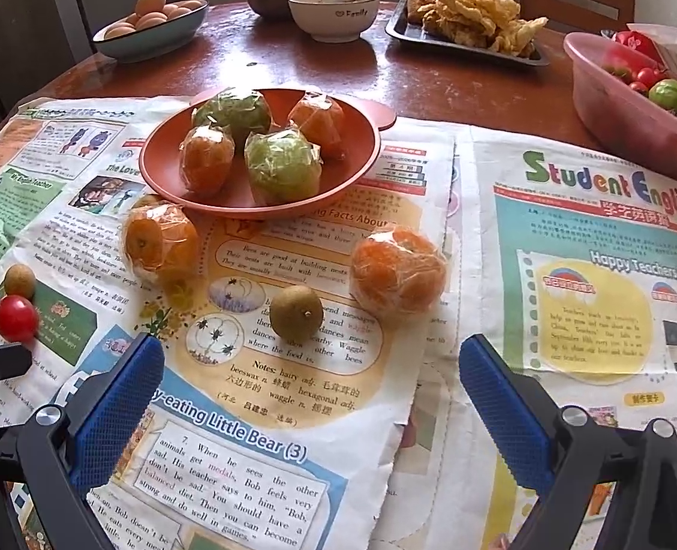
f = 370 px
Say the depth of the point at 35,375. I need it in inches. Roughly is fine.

Roughly 6 in.

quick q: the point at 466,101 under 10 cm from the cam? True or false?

False.

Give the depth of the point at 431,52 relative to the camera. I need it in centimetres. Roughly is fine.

Roughly 36 cm.

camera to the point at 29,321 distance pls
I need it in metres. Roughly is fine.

Roughly 0.15 m.

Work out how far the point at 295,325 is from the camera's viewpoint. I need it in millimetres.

Roughly 149 mm.

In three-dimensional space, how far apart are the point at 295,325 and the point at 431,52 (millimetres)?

Roughly 374 mm.

